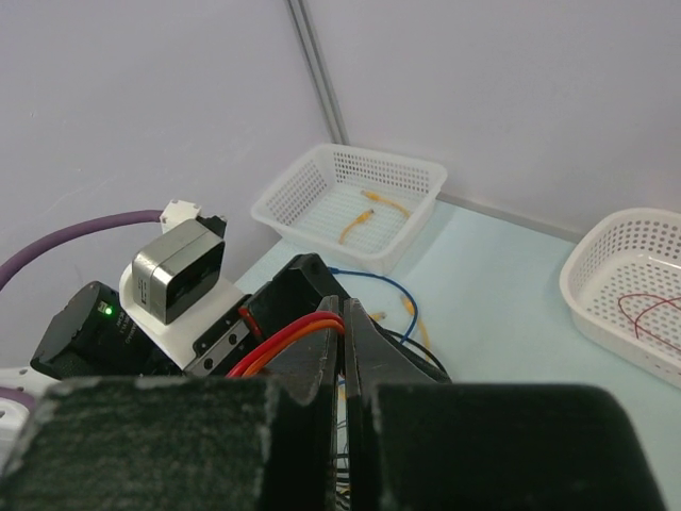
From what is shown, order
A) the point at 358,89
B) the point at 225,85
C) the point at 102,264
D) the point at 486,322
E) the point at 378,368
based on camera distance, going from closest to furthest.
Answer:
the point at 378,368
the point at 486,322
the point at 102,264
the point at 225,85
the point at 358,89

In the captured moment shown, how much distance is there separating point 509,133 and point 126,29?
24.90 inches

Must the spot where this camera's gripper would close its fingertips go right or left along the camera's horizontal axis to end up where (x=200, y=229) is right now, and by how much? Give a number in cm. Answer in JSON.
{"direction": "left", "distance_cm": 7.4}

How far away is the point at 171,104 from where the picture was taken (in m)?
0.71

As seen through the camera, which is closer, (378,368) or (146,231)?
(378,368)

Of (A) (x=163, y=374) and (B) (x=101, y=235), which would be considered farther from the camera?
(B) (x=101, y=235)

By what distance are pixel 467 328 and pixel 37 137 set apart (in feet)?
2.33

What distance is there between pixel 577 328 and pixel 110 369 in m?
0.62

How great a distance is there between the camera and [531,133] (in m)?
0.68

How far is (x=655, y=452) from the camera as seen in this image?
1.631ft

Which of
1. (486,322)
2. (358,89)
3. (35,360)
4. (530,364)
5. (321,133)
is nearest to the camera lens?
(35,360)

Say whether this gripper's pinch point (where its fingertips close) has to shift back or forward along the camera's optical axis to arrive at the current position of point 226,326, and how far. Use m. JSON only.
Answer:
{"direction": "forward", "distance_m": 0.092}

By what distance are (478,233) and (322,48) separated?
19.40 inches

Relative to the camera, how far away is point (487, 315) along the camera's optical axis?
0.68 metres

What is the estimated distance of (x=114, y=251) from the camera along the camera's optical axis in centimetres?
73.3

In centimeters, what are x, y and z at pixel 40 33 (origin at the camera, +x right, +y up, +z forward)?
(-41.2, 30.4, 55.8)

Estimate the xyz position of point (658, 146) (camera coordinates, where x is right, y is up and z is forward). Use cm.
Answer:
(42.8, 15.3, 56.3)

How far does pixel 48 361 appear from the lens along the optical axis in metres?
0.25

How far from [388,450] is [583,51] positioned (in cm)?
66.2

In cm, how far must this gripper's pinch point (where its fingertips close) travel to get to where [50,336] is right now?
22.1

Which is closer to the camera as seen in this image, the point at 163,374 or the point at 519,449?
the point at 519,449

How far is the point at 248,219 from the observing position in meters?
0.92

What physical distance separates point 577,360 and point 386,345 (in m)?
0.61

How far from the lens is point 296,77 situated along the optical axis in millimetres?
881

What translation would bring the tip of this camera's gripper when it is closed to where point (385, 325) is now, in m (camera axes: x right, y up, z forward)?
(0.071, -0.100, 0.573)

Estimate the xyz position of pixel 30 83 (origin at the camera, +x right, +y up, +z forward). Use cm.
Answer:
(-43.4, 24.0, 56.8)

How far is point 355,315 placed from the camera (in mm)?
119
